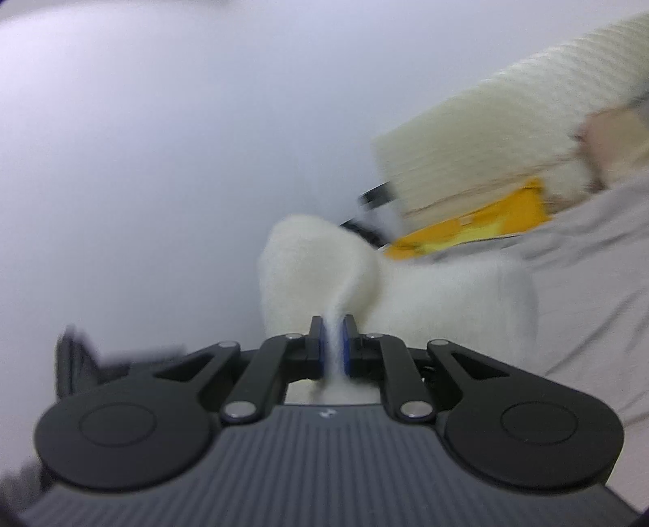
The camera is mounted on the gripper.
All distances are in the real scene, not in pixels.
distance from the point at (385, 166) to the point at (215, 124)	3 feet
lens-to-point at (256, 151) distance	5 feet
the point at (437, 68) → the point at (262, 53) length	4 feet
camera depth of the point at (437, 68)	3 feet
the point at (423, 155) camera depth	4 feet
true distance the point at (209, 21) to the point at (423, 155)	5 feet
the point at (385, 166) vs the point at (262, 53) nearer	The point at (385, 166)
depth at the point at (215, 124)	4 feet
